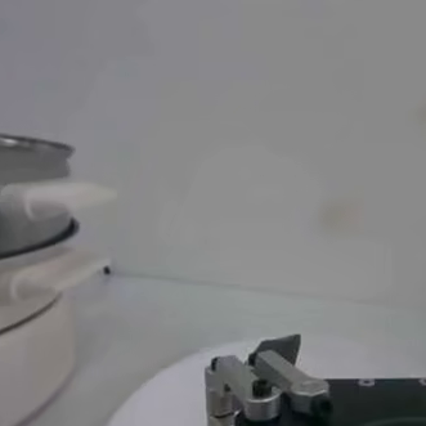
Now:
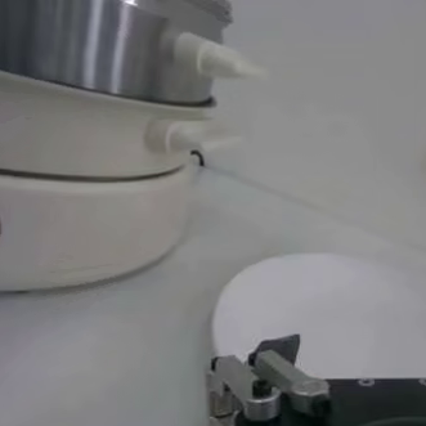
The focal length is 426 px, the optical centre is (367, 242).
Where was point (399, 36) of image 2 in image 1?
[271, 108]
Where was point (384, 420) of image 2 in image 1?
on the gripper
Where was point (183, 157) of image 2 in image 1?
[54, 292]
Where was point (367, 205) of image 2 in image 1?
[282, 270]
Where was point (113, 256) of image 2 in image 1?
out of view
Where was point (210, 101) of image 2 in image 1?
[71, 227]
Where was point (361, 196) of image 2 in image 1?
[274, 263]
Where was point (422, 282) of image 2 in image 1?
[339, 339]
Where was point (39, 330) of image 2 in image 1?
out of view
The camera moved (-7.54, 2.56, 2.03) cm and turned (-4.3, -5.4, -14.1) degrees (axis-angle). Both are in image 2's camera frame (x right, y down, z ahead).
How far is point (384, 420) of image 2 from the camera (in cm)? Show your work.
Match in image 1: it moves with the camera, so can't triangulate
Depth by eye ~ 14.3 cm
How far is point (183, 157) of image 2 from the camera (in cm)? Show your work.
Match in image 1: (54, 292)
Lens distortion: too large to triangulate
Depth by eye ~ 36.6 cm
